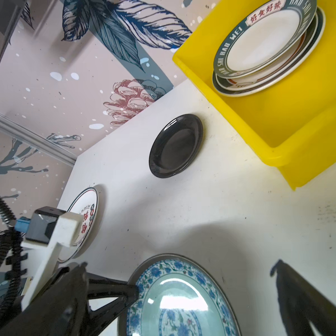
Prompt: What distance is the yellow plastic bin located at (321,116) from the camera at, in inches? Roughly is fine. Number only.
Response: 6

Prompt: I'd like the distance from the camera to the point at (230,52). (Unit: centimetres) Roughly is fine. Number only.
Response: 38

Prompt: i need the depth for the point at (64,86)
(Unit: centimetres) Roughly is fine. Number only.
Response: 65

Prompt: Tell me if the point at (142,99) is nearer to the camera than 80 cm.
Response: Yes.

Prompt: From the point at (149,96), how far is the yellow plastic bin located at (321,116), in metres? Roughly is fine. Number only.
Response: 0.55

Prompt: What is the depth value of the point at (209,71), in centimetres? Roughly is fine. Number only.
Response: 43

